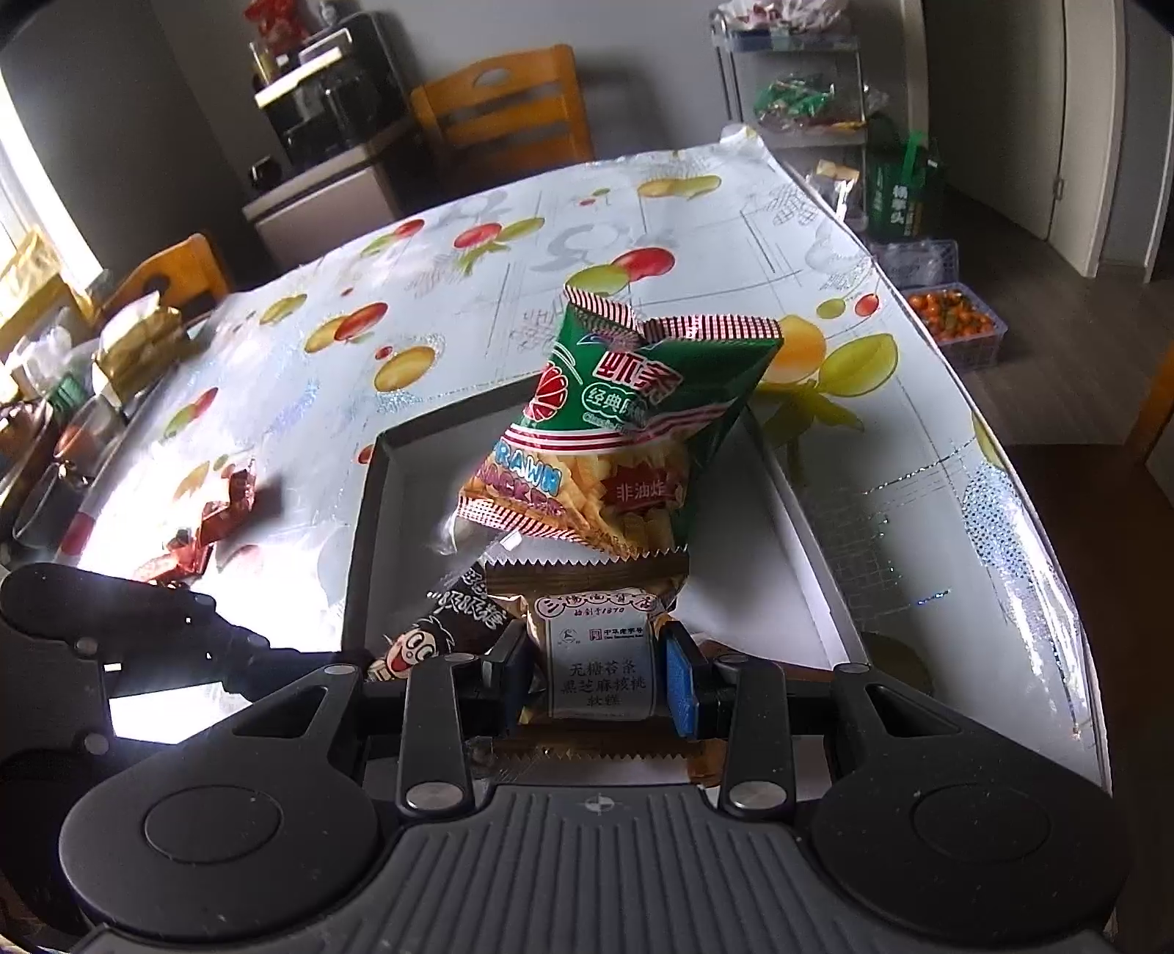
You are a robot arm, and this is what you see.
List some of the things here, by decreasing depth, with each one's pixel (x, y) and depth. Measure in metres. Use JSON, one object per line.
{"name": "plastic fruit container", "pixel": [970, 352], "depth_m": 1.155}
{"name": "wooden chair", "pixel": [512, 117], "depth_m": 1.111}
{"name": "green bag", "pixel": [905, 190], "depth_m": 1.092}
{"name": "black coffee machine", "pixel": [345, 87], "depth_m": 0.954}
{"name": "metal storage rack", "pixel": [747, 60], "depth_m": 0.947}
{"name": "wooden chair", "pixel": [188, 275], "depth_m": 0.671}
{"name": "red candy wrapper", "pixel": [187, 555], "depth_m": 0.325}
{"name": "white tray", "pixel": [760, 583], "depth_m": 0.215}
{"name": "green chip bag", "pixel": [625, 414], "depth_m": 0.194}
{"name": "black candy wrapper", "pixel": [464, 618], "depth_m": 0.170}

